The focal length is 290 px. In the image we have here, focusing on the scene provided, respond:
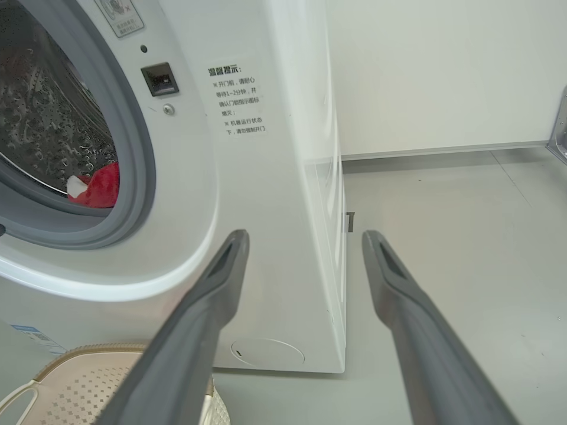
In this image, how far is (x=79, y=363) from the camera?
42.1cm

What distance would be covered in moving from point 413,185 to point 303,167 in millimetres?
715

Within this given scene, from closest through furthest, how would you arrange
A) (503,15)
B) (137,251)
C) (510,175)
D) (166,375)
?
(166,375), (137,251), (503,15), (510,175)

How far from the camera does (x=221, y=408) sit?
37.1 centimetres

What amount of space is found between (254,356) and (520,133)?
2.813 feet

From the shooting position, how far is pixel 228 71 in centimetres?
19.2

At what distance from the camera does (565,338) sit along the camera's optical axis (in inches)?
16.69

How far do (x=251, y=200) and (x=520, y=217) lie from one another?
2.337 feet

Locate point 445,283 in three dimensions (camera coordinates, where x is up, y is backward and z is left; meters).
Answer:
(-0.140, -0.555, -0.321)

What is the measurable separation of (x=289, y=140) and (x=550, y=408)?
20.02 inches

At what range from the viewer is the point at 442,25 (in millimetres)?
638

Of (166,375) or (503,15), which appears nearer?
(166,375)

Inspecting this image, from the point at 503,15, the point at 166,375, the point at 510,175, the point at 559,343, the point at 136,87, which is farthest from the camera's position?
the point at 510,175

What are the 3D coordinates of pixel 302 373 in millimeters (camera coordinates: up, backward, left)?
(-270, -467, -31)

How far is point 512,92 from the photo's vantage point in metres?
0.693

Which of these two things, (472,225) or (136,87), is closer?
(136,87)

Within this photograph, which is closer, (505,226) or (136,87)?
(136,87)

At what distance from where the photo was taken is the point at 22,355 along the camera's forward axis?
613 mm

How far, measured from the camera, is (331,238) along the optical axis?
0.363 metres

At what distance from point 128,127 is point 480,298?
1.985 ft

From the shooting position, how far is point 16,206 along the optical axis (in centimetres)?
36.7

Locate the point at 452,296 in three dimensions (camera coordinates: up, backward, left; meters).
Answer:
(-0.159, -0.530, -0.322)

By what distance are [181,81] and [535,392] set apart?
1.915ft
